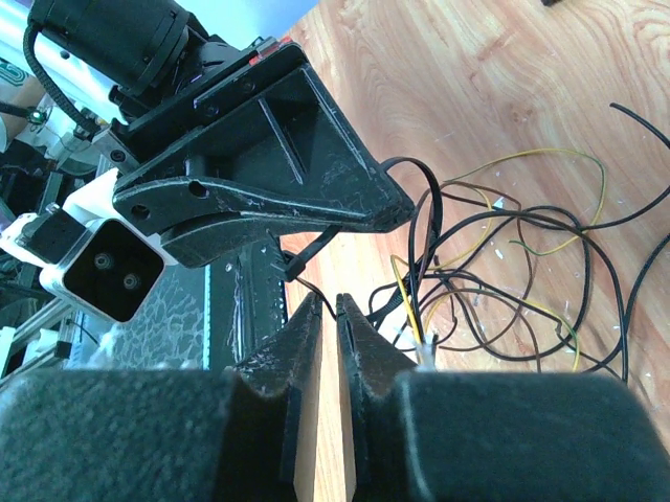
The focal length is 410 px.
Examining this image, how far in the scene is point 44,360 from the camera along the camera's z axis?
0.75 meters

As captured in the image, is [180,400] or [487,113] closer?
[180,400]

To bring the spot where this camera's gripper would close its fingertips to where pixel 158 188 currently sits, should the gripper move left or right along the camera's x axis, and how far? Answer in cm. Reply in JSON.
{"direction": "left", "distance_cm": 6.3}

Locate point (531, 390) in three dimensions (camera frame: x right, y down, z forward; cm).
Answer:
(1.7, 1.2, 3.4)

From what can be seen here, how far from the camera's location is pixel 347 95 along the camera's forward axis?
498mm

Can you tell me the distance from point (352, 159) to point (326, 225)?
0.02 metres

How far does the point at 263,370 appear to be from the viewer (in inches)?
3.09

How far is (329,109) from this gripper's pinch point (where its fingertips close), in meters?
0.07

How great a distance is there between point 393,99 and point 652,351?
1.079 feet

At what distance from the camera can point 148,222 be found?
176 mm

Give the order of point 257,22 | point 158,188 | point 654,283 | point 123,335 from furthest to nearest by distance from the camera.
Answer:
point 257,22, point 123,335, point 654,283, point 158,188

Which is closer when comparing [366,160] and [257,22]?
[366,160]

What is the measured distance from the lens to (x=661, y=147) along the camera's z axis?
10.51 inches

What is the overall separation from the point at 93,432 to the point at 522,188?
0.34 metres

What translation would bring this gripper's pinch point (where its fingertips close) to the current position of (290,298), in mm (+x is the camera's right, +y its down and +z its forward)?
(-37, 33, 279)

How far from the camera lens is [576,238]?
278mm

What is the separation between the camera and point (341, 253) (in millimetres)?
407

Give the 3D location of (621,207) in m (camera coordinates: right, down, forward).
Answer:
(0.192, -0.027, 0.268)

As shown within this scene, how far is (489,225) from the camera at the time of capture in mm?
321

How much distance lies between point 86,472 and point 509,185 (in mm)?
340

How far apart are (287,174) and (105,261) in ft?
0.37

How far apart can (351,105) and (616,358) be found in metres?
0.37

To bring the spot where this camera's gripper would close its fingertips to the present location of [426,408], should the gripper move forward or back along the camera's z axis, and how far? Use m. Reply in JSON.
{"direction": "back", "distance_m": 0.114}

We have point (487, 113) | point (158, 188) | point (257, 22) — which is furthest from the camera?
point (257, 22)

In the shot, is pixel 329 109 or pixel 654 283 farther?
pixel 654 283

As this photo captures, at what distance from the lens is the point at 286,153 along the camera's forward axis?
155mm

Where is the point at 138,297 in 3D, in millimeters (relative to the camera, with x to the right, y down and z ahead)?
(-102, 26, 213)
